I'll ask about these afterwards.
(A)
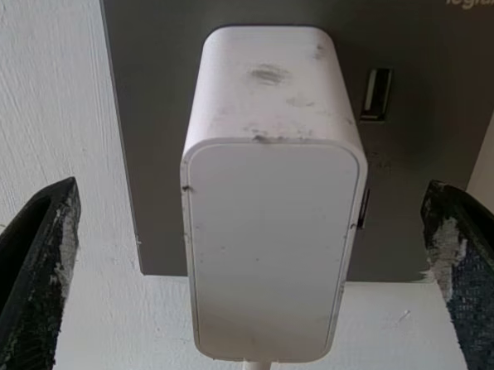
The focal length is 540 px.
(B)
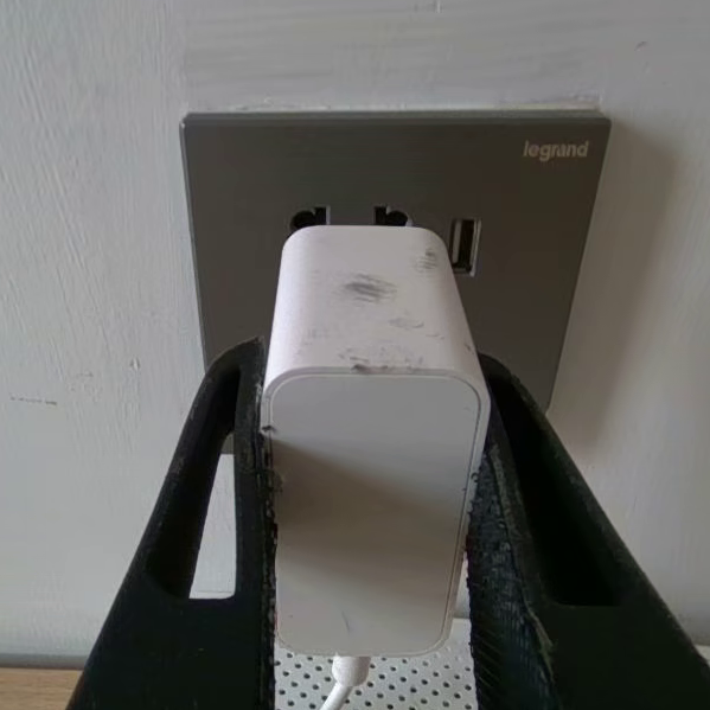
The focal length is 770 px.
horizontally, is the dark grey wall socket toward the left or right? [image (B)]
right
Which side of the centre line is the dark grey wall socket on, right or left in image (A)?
left
